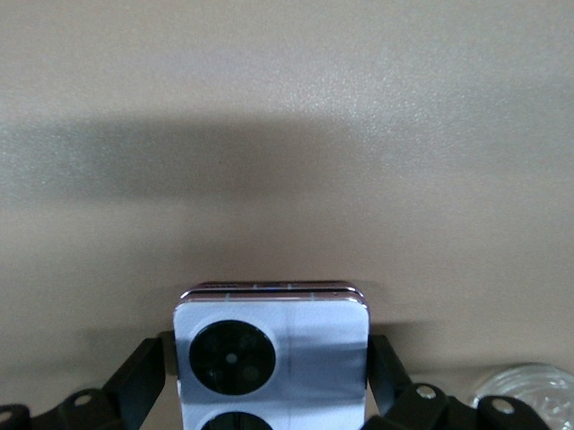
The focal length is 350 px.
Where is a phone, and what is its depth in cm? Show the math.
Pixel: (272, 353)
Endpoints: (178, 355), (366, 355)
Size in pixels = 366 - 178 = 188 px
Actual size ≈ 7.3 cm
Distance = focal length · actual size / size in pixels = 350 · 7.3 / 188 = 13.6 cm
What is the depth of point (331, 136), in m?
0.128
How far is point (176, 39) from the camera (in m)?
0.120
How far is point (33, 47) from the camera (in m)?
0.120
